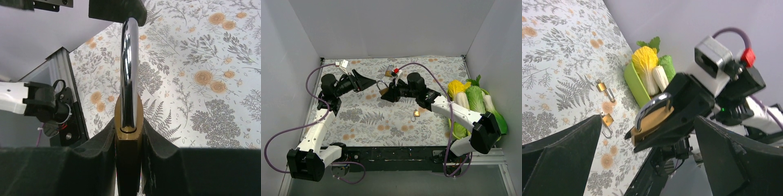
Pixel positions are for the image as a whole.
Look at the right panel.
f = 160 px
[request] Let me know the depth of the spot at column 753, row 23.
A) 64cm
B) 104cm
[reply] A
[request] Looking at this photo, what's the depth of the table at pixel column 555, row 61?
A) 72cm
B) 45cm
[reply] B
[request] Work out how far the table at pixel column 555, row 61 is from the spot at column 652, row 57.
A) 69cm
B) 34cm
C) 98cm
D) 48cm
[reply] B
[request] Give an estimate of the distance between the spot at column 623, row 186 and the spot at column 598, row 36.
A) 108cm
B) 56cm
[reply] B
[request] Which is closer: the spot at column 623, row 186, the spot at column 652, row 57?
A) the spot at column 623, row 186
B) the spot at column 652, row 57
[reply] A
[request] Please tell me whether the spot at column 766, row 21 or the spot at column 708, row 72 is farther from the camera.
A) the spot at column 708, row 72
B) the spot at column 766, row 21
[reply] B
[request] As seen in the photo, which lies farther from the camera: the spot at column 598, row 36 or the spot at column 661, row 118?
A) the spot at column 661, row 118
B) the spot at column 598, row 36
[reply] B
